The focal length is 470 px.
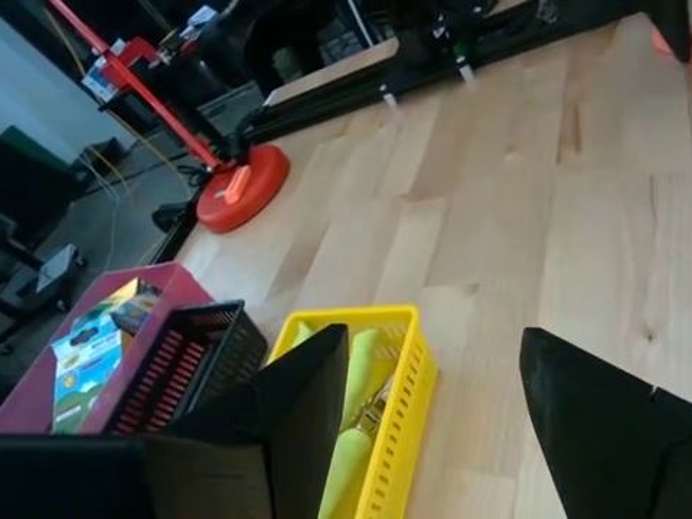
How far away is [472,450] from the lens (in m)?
0.270

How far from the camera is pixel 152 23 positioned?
320.0 centimetres

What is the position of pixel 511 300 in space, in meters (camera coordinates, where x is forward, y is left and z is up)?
(0.319, -0.116, -0.029)

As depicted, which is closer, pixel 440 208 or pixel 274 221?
pixel 440 208

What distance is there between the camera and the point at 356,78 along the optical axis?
692mm

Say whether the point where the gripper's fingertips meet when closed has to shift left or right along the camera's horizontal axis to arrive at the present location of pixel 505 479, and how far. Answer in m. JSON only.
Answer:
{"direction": "right", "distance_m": 0.068}

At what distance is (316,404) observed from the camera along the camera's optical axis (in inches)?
3.09

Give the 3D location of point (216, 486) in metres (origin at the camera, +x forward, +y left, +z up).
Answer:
(0.046, 0.012, -0.022)

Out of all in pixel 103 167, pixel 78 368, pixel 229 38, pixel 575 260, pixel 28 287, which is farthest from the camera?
pixel 103 167

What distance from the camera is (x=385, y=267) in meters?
0.419

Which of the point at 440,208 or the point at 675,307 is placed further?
the point at 440,208

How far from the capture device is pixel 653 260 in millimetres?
276

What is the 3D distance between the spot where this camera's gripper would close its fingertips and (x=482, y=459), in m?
0.193

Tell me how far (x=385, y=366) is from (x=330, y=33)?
281.4 cm

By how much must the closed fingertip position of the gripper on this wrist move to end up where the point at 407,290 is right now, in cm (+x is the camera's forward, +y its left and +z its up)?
(27.7, -3.1, -0.6)

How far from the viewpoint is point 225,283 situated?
1.851 feet

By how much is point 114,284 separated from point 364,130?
0.358 m

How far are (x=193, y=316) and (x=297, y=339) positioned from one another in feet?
0.537

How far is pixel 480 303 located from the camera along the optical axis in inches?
13.08

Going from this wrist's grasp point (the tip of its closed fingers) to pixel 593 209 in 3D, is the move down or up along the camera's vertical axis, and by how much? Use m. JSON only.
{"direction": "up", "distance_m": 0.057}

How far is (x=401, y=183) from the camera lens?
486 millimetres

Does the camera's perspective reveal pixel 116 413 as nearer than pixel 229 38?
Yes

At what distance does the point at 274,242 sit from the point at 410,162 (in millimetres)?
184

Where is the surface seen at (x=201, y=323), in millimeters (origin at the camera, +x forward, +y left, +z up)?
(468, 140, -63)

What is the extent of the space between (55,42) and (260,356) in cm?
551.1

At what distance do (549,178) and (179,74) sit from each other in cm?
258.8

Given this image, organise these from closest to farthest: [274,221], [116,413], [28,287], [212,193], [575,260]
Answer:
[575,260] → [116,413] → [274,221] → [212,193] → [28,287]
